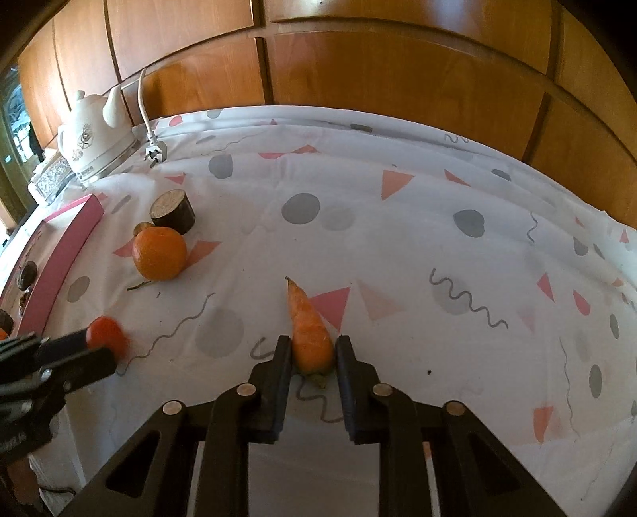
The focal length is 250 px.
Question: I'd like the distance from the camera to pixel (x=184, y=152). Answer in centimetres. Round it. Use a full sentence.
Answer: Looking through the camera, pixel (x=184, y=152) is about 28 cm away.

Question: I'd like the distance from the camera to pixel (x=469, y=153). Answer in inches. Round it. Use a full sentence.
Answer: The camera sees pixel (x=469, y=153) at a depth of 9 in.

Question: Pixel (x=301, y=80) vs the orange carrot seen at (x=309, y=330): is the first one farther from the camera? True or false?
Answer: true

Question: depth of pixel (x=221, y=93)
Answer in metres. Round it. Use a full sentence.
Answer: Pixel (x=221, y=93) is at a depth of 0.29 m.

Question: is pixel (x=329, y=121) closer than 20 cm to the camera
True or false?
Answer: false

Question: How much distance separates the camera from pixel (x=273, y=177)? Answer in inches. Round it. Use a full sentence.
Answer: The camera sees pixel (x=273, y=177) at a depth of 8 in.

